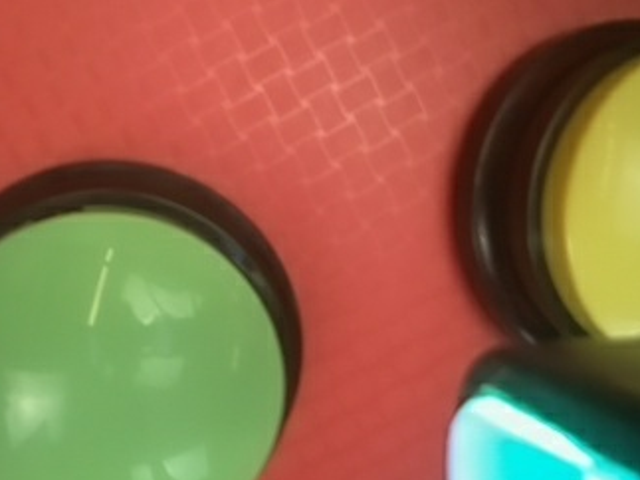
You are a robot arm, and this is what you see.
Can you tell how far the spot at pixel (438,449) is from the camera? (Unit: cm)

17.7 cm.

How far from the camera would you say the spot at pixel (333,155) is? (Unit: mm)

158 mm.

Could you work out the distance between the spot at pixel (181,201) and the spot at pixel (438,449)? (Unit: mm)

97 mm.

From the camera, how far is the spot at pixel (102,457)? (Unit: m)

0.112 m.

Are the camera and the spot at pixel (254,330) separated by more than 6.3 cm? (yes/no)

Yes.

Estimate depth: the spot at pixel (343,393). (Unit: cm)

16.8 cm.

